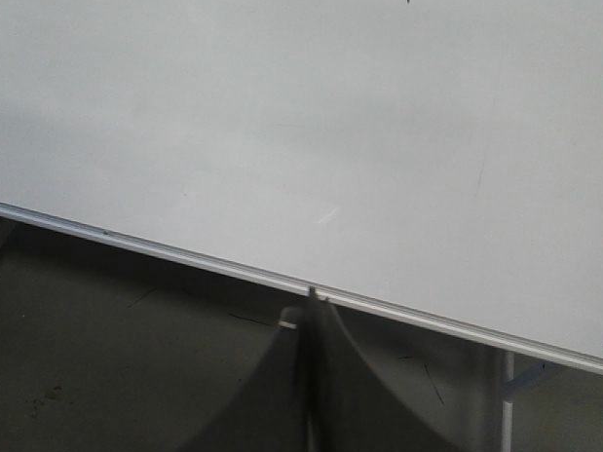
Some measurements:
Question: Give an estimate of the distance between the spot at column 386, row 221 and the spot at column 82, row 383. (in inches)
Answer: 37.9 inches

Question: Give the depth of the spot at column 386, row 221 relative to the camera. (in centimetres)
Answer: 44.0 centimetres

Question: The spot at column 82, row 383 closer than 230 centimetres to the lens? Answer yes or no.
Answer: Yes

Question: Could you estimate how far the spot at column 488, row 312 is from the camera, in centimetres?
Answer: 45.7 centimetres

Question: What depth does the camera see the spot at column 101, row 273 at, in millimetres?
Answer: 1262 millimetres

